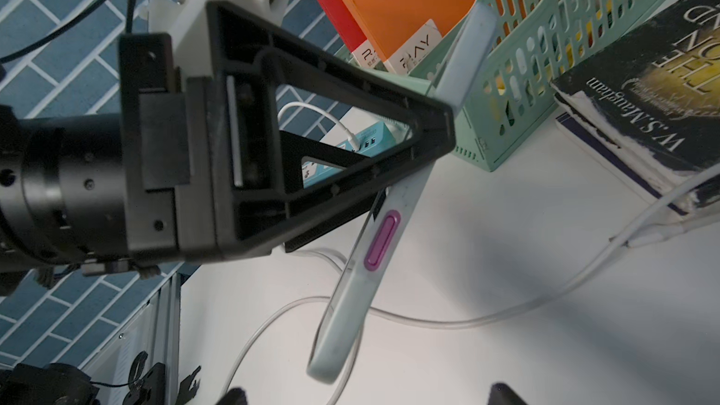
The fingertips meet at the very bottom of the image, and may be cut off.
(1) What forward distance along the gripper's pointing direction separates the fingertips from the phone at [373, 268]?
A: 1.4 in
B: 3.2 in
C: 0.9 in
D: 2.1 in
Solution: A
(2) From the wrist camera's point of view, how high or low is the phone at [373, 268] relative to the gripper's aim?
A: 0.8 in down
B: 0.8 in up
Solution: B
